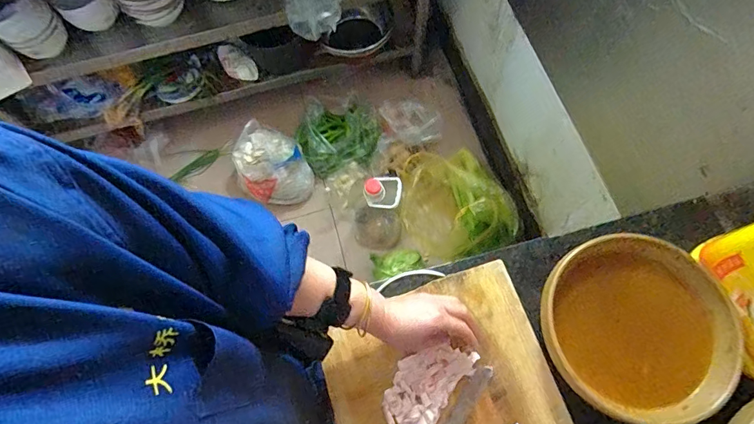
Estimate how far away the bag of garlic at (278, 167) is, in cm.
143.6
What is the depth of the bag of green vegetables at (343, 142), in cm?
152.2
